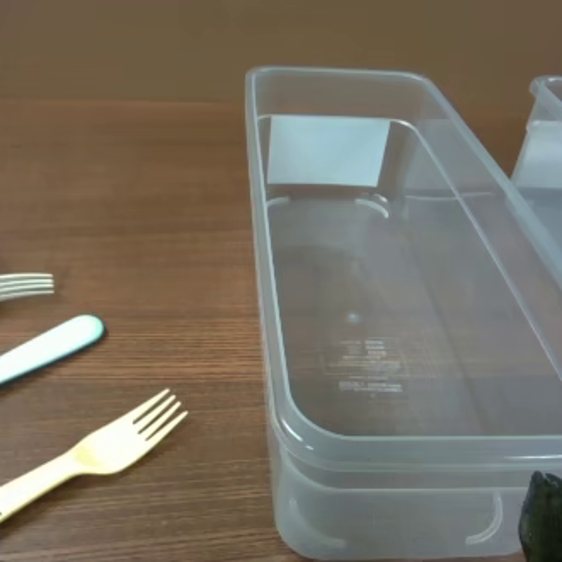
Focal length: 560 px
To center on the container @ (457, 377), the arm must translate right.
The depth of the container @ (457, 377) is 31.4 centimeters.
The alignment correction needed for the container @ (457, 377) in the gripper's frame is 11.1 centimeters right and 10.3 centimeters down.
